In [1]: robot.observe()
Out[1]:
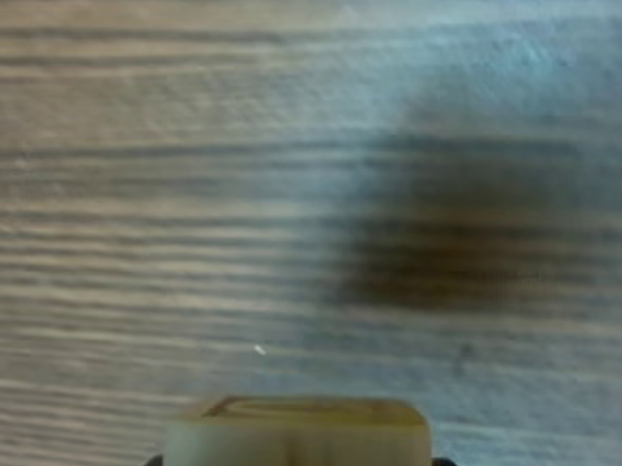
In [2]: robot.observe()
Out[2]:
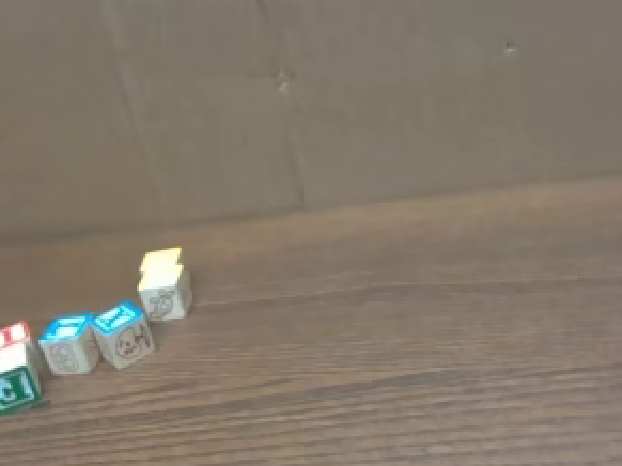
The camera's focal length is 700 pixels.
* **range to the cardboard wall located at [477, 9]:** 55.3 centimetres
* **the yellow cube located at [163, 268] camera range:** 52.7 centimetres
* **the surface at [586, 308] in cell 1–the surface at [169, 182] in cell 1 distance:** 8.9 centimetres
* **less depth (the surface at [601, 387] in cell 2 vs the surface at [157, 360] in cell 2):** the surface at [601, 387] in cell 2
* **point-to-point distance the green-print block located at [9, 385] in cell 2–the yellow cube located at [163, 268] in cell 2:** 13.8 centimetres
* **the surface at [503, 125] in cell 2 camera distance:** 59.1 centimetres
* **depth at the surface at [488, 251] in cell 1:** 13.8 centimetres
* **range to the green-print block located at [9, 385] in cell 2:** 44.5 centimetres
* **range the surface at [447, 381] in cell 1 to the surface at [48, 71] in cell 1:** 11.0 centimetres
